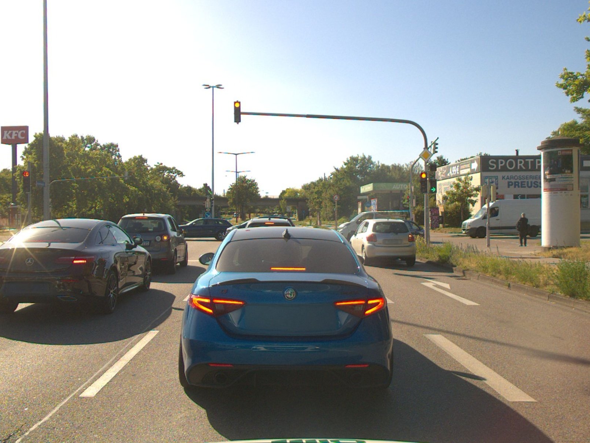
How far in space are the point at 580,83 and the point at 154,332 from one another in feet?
74.0

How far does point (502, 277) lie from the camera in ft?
49.0

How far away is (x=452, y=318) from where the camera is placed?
9.41 m

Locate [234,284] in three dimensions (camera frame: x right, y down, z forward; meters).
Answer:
(-0.47, 0.46, 4.58)

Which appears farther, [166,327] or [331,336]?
[166,327]

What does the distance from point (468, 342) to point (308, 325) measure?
3725mm

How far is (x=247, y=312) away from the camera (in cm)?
462

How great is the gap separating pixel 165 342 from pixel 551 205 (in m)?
19.3

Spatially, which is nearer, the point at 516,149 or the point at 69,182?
the point at 516,149

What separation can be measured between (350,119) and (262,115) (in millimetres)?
3639

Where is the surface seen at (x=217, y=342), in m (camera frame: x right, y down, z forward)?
(-0.60, 0.88, 4.56)

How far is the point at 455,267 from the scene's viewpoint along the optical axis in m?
18.2

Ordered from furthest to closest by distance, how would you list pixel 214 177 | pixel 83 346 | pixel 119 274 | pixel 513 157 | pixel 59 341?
pixel 214 177 → pixel 513 157 → pixel 119 274 → pixel 59 341 → pixel 83 346

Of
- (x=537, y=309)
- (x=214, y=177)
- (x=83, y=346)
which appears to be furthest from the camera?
(x=214, y=177)

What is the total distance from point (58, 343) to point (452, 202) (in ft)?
169

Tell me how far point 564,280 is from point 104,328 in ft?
27.9

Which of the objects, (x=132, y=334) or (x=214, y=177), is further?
(x=214, y=177)

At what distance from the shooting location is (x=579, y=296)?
11.2 m

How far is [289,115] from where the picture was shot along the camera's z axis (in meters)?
24.7

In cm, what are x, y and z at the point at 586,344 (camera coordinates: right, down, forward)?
(372, 149, 767)

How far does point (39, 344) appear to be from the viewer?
7109 mm

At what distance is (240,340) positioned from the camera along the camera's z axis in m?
4.48

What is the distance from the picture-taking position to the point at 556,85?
1019 inches
